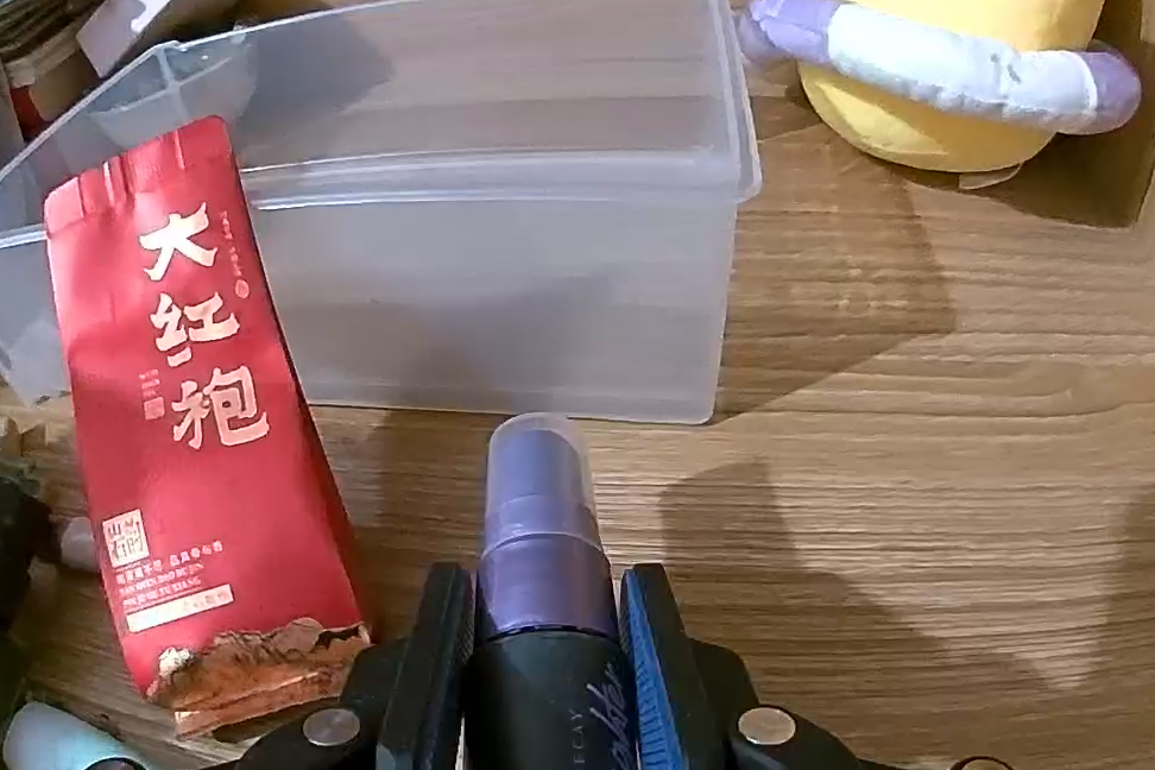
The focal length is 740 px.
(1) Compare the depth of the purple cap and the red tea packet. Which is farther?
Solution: The red tea packet.
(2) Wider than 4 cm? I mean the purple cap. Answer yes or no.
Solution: No.
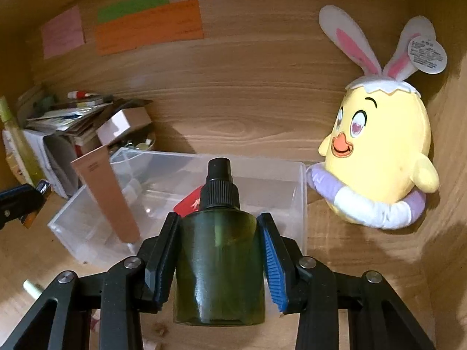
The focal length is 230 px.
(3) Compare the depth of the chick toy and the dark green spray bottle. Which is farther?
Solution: The chick toy.
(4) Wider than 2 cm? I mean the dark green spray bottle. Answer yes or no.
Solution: Yes.
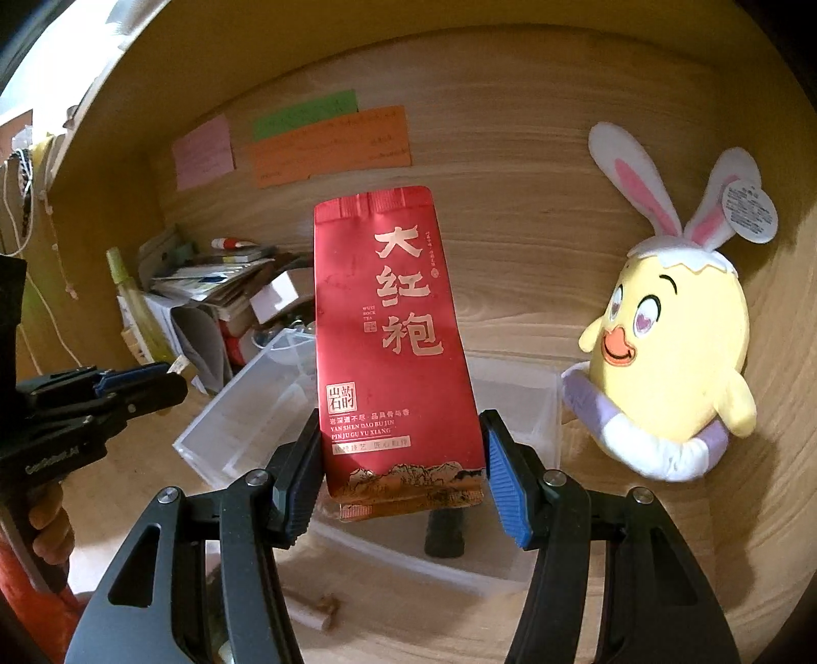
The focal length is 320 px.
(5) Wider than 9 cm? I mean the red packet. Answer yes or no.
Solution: No.
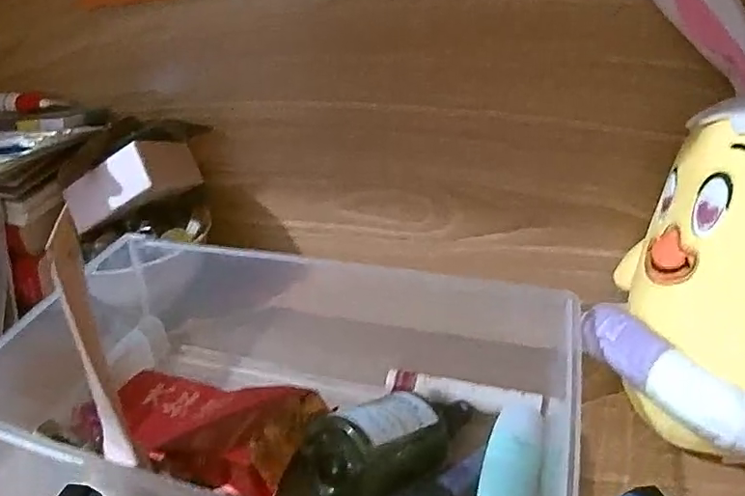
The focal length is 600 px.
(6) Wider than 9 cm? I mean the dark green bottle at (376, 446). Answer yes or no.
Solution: No.
